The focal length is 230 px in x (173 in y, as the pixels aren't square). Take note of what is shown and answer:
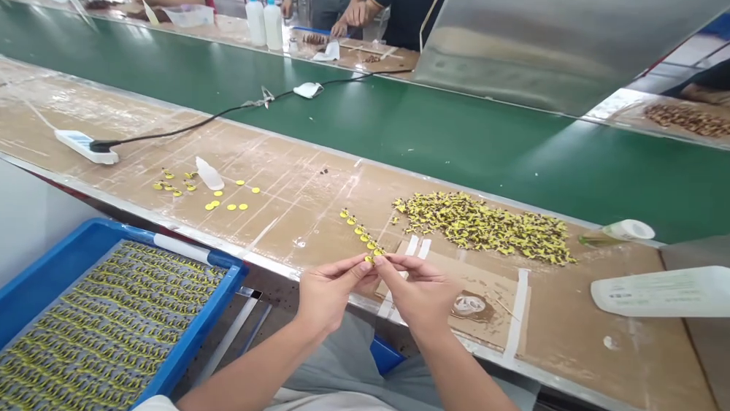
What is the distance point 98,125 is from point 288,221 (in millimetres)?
659

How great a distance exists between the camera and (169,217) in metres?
0.40

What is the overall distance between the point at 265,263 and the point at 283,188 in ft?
0.75

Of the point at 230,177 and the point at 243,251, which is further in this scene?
the point at 230,177

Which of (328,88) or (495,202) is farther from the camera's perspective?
(328,88)

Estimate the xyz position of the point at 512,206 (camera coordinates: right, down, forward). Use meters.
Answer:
(0.326, 0.007, 0.606)

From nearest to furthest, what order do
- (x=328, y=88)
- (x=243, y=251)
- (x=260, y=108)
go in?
(x=243, y=251) < (x=260, y=108) < (x=328, y=88)

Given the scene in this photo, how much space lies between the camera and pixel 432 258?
1.516ft

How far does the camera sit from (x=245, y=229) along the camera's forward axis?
414mm

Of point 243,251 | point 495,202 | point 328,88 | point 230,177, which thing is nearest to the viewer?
point 243,251

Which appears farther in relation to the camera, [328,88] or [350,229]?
[328,88]

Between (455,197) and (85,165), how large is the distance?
86.6 centimetres

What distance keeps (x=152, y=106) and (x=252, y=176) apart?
463 millimetres

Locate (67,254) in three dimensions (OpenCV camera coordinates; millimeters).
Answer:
(-718, 151, 406)

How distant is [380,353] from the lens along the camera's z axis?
1.906 ft

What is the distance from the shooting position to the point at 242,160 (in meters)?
0.54

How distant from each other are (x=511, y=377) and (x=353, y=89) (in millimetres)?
1264

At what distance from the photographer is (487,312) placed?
0.41m

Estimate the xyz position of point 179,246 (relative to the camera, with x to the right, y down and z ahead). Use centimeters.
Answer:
(-44.0, 12.6, 45.6)

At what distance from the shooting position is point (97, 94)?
585 mm

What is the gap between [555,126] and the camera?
3.178 feet

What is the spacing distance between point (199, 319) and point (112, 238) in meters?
0.44

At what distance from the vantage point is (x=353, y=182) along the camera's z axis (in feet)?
1.84
